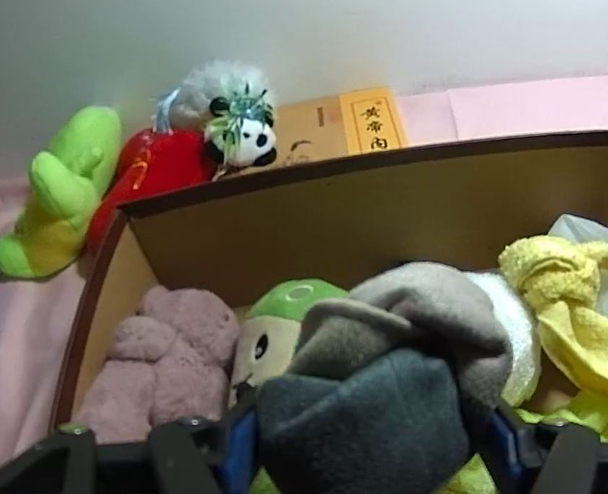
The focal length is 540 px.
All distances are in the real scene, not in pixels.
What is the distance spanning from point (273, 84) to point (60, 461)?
515mm

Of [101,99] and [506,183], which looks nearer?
[506,183]

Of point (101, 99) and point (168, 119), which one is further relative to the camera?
point (101, 99)

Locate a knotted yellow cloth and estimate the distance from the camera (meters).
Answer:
[580, 315], 0.241 meters

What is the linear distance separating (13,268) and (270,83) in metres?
0.33

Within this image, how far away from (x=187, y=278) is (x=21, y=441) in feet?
0.60

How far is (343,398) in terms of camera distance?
0.11 meters

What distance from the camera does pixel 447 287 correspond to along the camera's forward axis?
122mm

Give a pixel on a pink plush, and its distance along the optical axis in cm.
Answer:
(170, 358), 28.4 cm

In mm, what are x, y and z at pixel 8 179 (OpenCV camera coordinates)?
(-387, -88, 618)

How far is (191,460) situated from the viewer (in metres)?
0.09

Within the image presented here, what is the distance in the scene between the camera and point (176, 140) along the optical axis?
49.4 centimetres

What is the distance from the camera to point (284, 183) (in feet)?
1.06

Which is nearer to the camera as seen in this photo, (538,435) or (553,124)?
(538,435)

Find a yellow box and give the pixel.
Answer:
[357,124]

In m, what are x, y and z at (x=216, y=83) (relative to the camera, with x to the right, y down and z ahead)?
(-0.085, -0.153, 0.488)

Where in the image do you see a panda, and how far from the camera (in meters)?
(245, 141), 0.487 meters

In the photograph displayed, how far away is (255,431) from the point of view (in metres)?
0.12

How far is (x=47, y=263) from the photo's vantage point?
0.47 m

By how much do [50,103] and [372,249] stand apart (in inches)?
16.83

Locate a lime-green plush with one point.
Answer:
(65, 192)

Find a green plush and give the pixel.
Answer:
(285, 322)

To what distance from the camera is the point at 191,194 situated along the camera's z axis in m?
0.33
